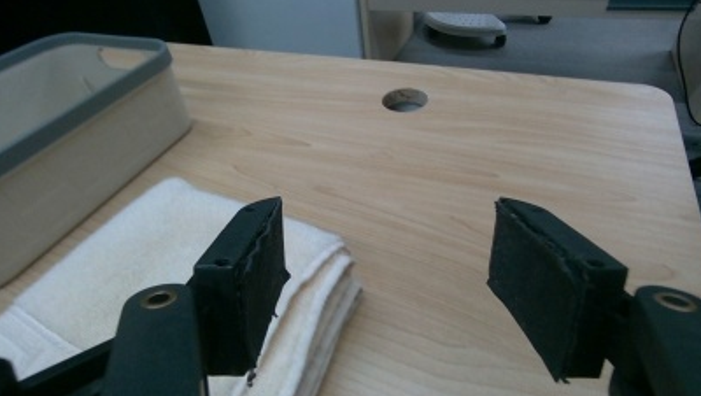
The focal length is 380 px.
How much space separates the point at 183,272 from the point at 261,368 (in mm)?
75

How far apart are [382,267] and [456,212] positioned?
0.240ft

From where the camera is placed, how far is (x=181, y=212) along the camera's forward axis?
235 mm

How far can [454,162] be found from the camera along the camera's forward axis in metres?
0.329

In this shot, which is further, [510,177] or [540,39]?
[540,39]

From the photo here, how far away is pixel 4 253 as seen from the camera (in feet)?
0.923

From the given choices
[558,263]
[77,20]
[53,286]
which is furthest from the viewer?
[77,20]

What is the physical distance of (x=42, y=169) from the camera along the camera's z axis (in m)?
0.287

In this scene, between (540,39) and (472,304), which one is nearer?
(472,304)

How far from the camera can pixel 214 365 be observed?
0.238ft

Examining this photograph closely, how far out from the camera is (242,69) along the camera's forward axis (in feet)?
1.713

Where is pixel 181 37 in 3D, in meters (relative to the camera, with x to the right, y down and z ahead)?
(-0.644, -0.611, 1.452)

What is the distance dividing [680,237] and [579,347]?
25.2 cm

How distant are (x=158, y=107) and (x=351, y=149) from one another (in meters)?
0.191

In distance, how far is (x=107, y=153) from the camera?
33.4cm

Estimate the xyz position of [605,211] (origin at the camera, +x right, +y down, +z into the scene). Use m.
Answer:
(0.184, 0.010, 0.272)

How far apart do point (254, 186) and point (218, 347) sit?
0.904ft

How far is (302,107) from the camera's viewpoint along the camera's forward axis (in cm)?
42.7

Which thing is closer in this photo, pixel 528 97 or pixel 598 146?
pixel 598 146

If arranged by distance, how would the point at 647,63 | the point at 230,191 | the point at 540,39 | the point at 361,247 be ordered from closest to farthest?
1. the point at 361,247
2. the point at 230,191
3. the point at 647,63
4. the point at 540,39

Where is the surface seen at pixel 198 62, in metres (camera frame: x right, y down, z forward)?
(-0.223, -0.200, 0.562)

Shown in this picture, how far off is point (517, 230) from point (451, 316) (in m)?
0.157

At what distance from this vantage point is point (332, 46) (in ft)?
5.023
